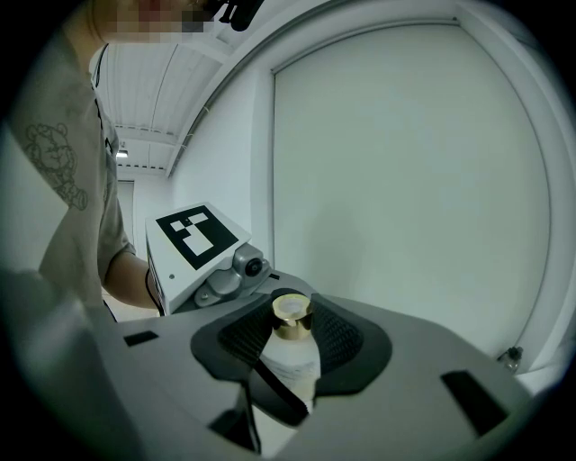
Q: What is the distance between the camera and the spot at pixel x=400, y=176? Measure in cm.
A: Looks like 41.0 cm.
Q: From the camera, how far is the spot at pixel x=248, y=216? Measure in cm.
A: 68.4 cm.
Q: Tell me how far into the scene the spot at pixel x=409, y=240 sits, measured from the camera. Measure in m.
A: Around 0.406 m.
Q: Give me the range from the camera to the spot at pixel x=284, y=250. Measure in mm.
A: Estimated at 738 mm.
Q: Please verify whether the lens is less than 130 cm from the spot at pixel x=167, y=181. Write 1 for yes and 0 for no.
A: 0
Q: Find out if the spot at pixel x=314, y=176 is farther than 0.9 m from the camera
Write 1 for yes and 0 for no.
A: 0
